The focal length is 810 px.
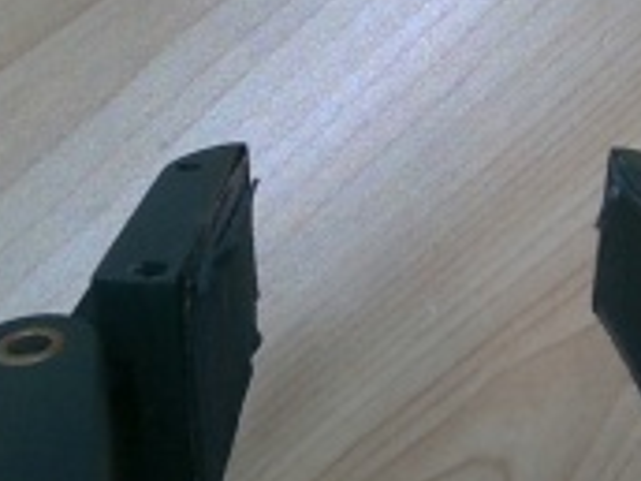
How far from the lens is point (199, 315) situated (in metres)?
0.083

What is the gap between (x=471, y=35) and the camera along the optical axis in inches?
6.46

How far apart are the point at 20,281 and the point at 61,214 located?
14 millimetres

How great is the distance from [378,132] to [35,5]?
0.235 ft

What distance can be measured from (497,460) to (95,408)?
9.2cm

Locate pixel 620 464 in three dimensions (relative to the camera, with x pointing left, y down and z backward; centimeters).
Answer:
(-5.4, 4.0, -14.2)

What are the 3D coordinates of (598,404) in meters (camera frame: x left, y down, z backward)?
(-0.051, 0.030, -0.145)

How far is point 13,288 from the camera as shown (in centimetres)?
14.7

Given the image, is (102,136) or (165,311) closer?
(165,311)

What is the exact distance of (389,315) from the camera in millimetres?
148

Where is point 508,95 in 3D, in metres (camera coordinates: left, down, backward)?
(-0.038, -0.029, -0.161)

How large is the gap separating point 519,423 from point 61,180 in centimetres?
9.4

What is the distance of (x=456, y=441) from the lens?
0.142 meters

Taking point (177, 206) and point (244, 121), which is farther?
point (244, 121)

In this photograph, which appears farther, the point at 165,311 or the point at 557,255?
the point at 557,255

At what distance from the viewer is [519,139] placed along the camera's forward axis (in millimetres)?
158

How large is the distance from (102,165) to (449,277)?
0.068 metres

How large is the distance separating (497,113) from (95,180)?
79mm

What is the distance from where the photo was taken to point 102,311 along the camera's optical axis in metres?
0.079

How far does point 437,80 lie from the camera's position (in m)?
0.161

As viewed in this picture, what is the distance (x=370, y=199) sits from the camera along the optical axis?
0.154 m
